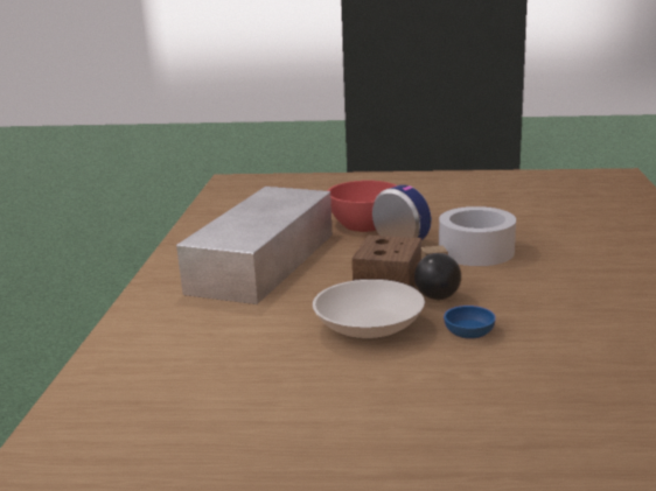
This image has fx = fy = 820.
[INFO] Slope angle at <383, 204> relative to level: 90°
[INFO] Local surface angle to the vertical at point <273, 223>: 90°
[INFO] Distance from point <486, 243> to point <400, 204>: 13.0 cm
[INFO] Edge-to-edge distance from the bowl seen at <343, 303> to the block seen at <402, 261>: 2.2 cm
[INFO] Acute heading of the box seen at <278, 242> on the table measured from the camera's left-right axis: 68°
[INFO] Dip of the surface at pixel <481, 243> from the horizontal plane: 90°
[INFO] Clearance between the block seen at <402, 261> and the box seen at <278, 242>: 9.2 cm
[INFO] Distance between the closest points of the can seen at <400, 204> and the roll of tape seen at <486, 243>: 1.1 cm
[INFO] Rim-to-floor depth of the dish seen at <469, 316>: 1.4 cm
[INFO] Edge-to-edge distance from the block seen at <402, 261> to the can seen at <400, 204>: 5.8 cm
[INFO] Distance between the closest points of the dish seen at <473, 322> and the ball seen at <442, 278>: 3.6 cm
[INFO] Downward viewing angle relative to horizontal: 21°
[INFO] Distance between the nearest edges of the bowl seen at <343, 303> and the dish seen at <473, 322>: 2.5 cm
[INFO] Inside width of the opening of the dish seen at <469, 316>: 5.2 cm
